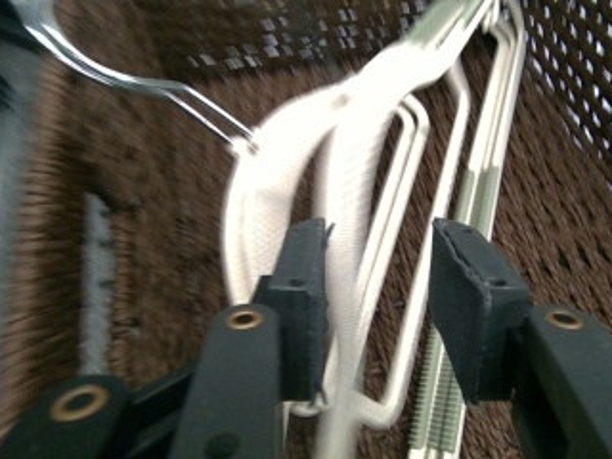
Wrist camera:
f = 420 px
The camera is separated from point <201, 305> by 21.9 centimetres.
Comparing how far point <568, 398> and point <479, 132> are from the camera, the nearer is point <568, 398>.
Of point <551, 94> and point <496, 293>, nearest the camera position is point <496, 293>.
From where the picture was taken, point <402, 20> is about 27.8 centimetres away.
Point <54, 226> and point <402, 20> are 25.3 centimetres apart.
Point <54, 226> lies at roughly 11.8 centimetres from the camera.
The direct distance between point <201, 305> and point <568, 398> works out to 18.9 centimetres.
